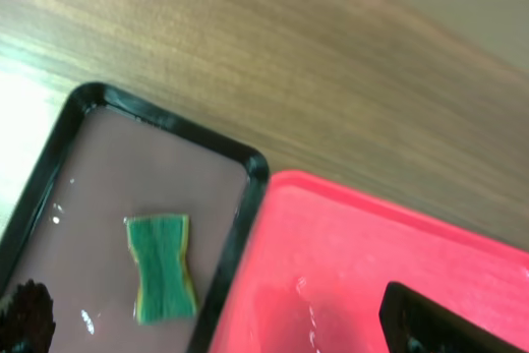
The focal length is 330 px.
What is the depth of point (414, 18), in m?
0.40
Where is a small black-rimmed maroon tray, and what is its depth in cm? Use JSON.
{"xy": [95, 162], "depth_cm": 30.6}
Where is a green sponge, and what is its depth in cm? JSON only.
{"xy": [162, 267], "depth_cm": 28.5}
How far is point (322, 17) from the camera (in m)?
0.37
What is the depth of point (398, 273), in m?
0.36
